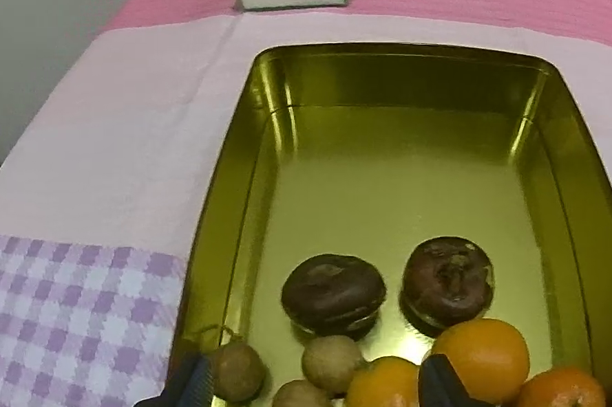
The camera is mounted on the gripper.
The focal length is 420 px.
In a mirror-image copy of this photo, is the smooth round orange @ (489, 354) to the right or left of the dark fruit @ (332, 295)?
1: right
2: left
=> 2
In a Ken Burns effect going from the smooth round orange @ (489, 354) to the dark fruit @ (332, 295), does the view drift left or right?
1: left
2: right
=> 1
